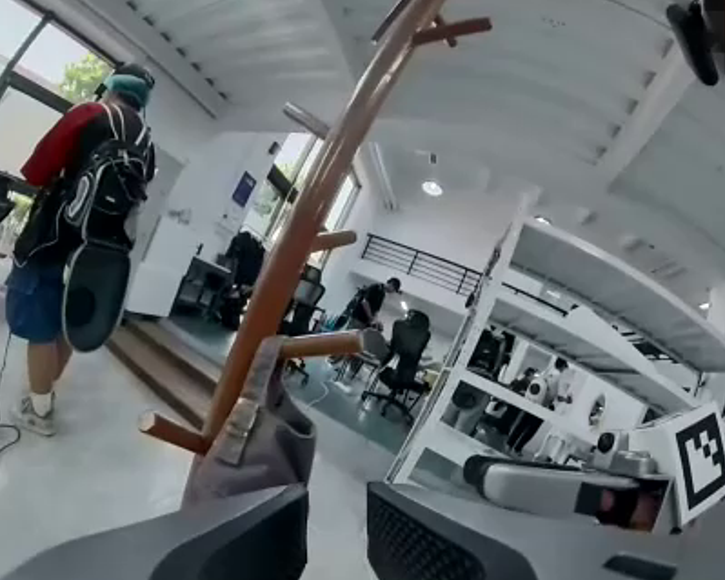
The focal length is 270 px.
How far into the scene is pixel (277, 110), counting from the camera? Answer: Roughly 2.69m.
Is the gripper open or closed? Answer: The gripper is open, with a gap between its two jaws.
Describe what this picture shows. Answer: A tilted view of a bright white workspace shows a coat rack with a bag hanging on it in front of a gripper, with a person wearing a backpack on the left and shelves, office chairs and other people further back.
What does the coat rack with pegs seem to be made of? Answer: It seems to be made of brown, polished wood.
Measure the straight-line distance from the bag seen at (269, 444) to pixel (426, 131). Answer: roughly 2.57m
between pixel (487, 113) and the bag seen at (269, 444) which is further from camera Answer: pixel (487, 113)
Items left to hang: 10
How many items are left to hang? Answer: 10 items
